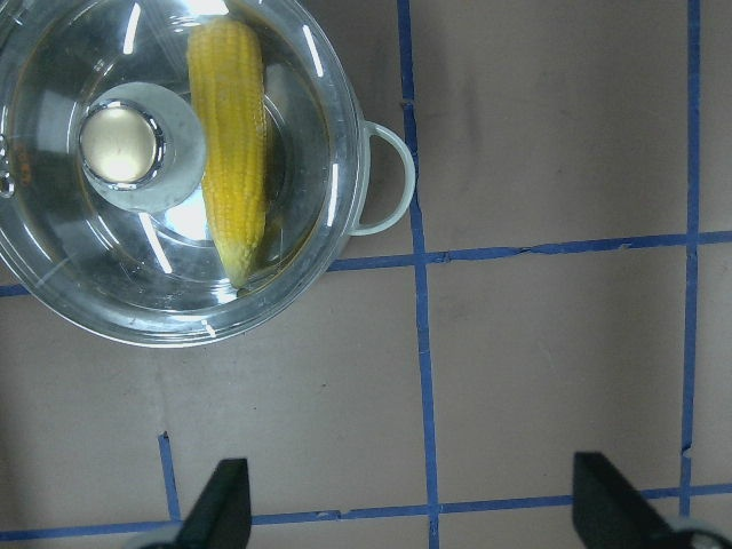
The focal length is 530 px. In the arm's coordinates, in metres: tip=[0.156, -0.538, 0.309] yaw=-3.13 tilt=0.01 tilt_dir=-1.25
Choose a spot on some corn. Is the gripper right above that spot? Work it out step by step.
Corn: pixel (224, 56)
Going straight down, the gripper lands at: (386, 310)
Gap right in the picture: about -0.103 m
Gap up in the picture: about 0.184 m
Picture right, in the arm's axes = (cos(yaw), sin(yaw)) = (cos(-3.13), sin(-3.13)) = (-1.000, -0.012)
Picture up, in the arm's axes = (-sin(yaw), cos(yaw)) = (0.012, -1.000)
Move = gap right * picture right + gap up * picture up = -0.103 * (-1.000, -0.012) + 0.184 * (0.012, -1.000) = (0.105, -0.183) m
Goal = tip + move = (0.156, -0.538) + (0.105, -0.183) = (0.261, -0.721) m
Distance to move = sqrt(0.105^2 + (-0.183)^2) = 0.211 m
Lined up (within 0.02 m)? 0.211 >= 0.02, so no
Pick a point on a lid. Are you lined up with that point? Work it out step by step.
Lid: pixel (105, 231)
Going straight down, the gripper lands at: (386, 310)
Gap right in the picture: about -0.203 m
Gap up in the picture: about 0.074 m
Picture right, in the arm's axes = (cos(yaw), sin(yaw)) = (cos(-3.13), sin(-3.13)) = (-1.000, -0.012)
Picture up, in the arm's axes = (-sin(yaw), cos(yaw)) = (0.012, -1.000)
Move = gap right * picture right + gap up * picture up = -0.203 * (-1.000, -0.012) + 0.074 * (0.012, -1.000) = (0.204, -0.072) m
Goal = tip + move = (0.156, -0.538) + (0.204, -0.072) = (0.360, -0.610) m
Distance to move = sqrt(0.204^2 + (-0.072)^2) = 0.216 m
Lined up (within 0.02 m)? 0.216 >= 0.02, so no
